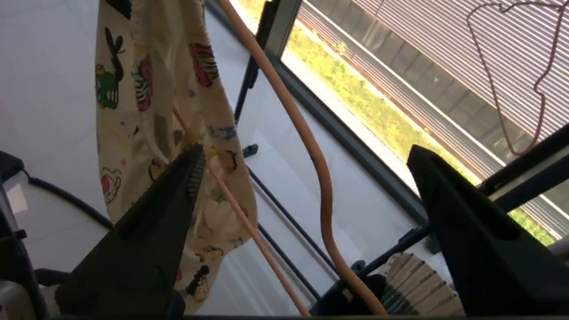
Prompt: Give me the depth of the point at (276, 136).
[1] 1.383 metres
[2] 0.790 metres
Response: 1

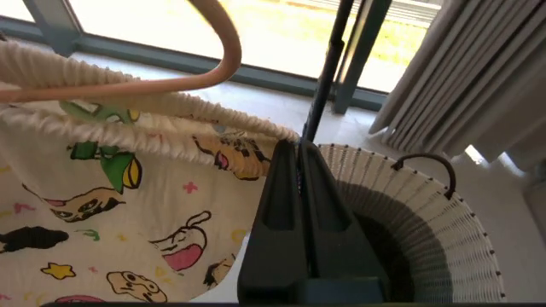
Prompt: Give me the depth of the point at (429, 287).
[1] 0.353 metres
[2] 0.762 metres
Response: 2

